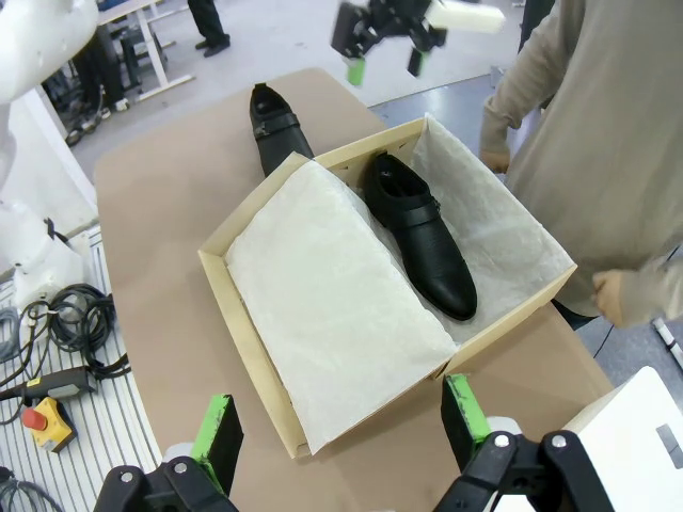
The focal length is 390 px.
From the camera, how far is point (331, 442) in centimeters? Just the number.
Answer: 44.6
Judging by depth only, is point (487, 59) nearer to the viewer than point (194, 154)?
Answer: no
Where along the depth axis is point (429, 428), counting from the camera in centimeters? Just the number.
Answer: 43.2
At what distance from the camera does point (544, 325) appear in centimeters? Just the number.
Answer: 46.2
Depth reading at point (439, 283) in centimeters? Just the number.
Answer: 47.5
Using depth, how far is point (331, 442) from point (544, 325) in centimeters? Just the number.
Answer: 31.4
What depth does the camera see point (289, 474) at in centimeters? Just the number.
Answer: 43.3
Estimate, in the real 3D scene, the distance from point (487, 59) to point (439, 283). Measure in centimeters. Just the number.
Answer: 233.0
